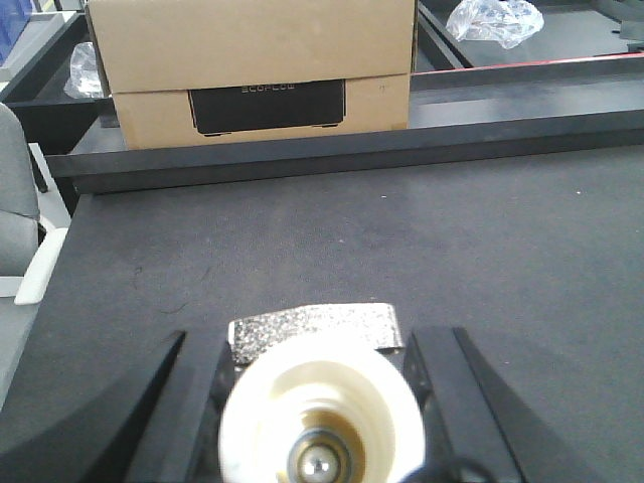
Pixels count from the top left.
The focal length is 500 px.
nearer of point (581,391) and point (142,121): point (581,391)
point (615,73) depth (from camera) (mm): 1086
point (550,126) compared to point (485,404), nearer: point (485,404)
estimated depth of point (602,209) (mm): 787
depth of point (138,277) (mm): 689
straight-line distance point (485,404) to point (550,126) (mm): 907
